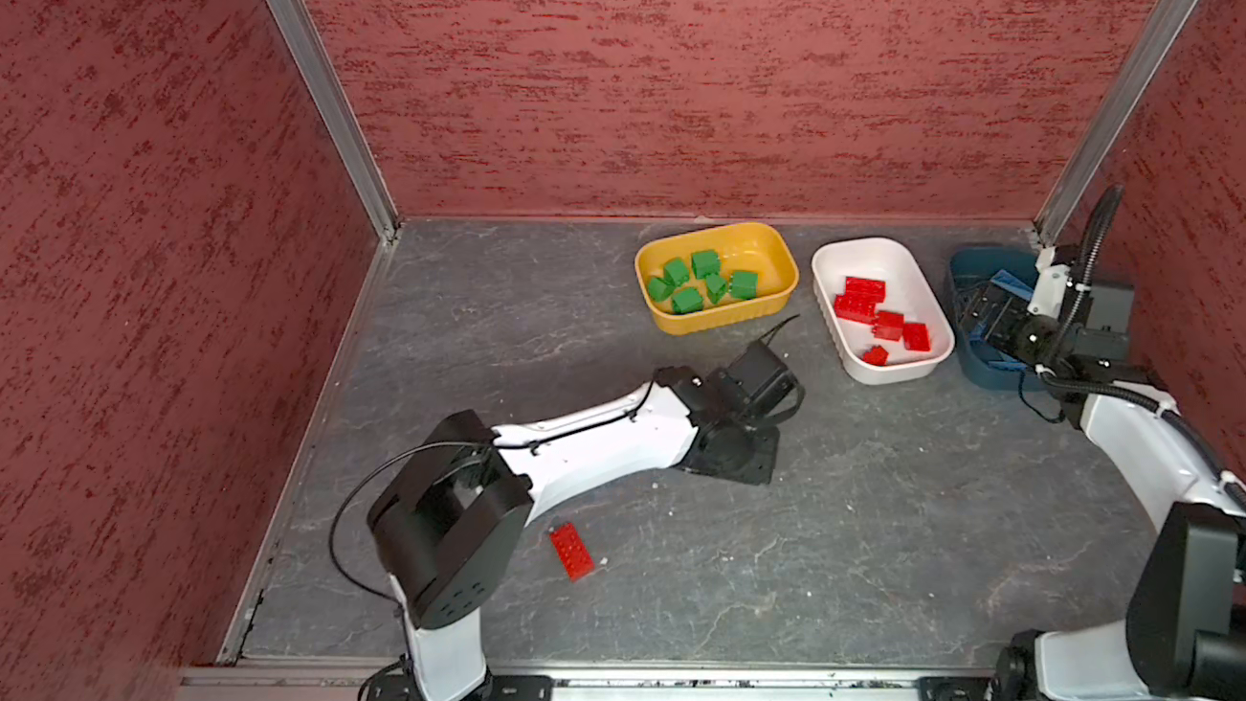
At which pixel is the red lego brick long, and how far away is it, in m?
(576, 559), 0.853 m
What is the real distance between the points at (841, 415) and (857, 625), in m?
0.282
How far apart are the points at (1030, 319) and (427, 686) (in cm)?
72.1
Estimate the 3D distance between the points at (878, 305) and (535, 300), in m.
0.554
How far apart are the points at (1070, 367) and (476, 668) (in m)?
0.627
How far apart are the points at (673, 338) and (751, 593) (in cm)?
38.0
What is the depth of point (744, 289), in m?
1.137
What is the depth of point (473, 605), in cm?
50.5
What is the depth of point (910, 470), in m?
0.947
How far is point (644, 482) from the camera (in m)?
0.937
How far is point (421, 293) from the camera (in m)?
1.141
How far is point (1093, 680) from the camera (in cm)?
57.3
